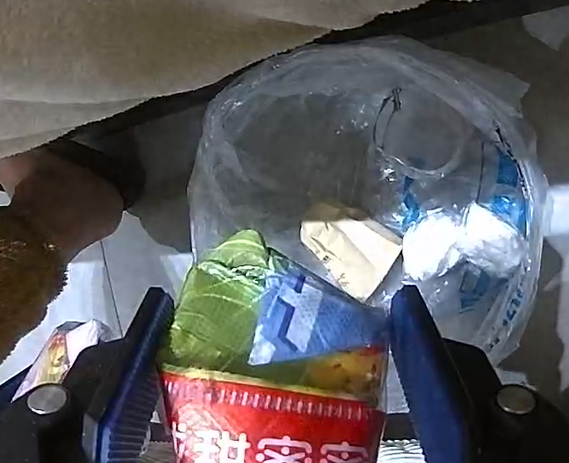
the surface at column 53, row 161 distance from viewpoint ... 502 millimetres.
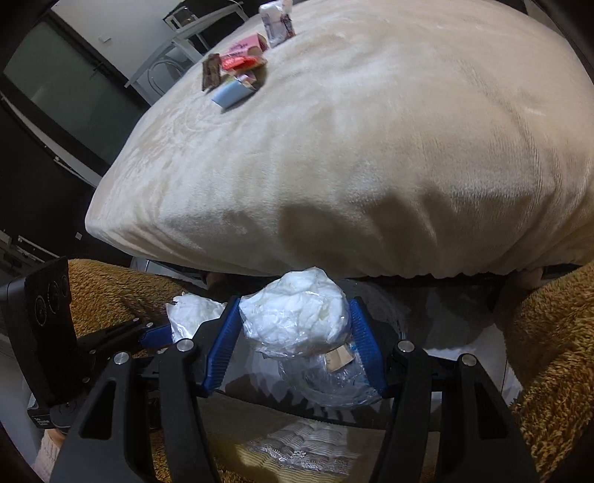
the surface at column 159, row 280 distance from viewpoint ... 351 millimetres.
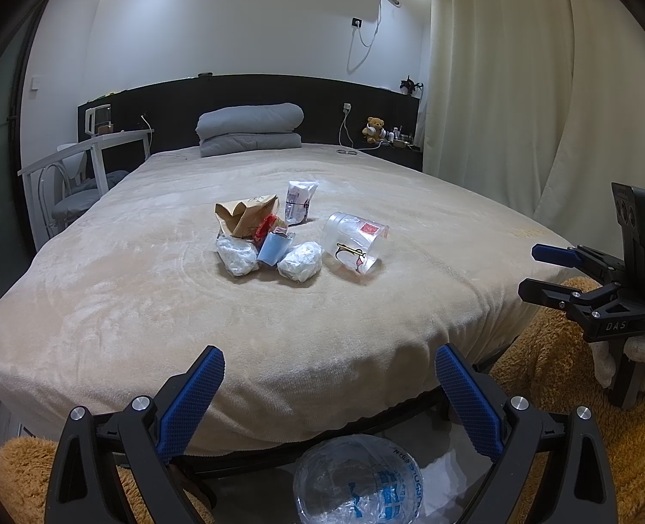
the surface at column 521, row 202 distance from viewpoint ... 1191 millimetres.
